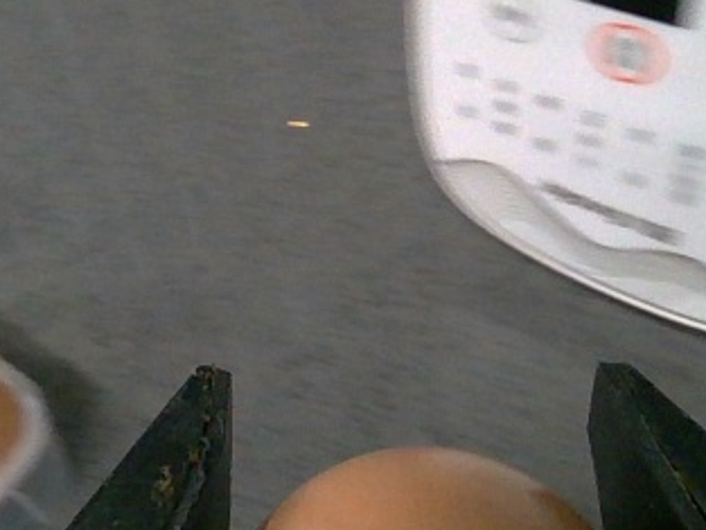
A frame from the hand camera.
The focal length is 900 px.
Relative to the camera, the point at <161, 303> sits at a depth of 35.3 centimeters.
Weighing the point at <571, 129> against the point at <3, 235> for camera distance, the nearer is the point at <571, 129>.
Between the point at <325, 37> and the point at <278, 519>, the nearer to the camera turns out to be the point at <278, 519>.
Looking through the camera, the point at <359, 104> is about 43.0 centimeters away.
The point at <172, 325> appears at a camera distance of 34.4 centimeters.
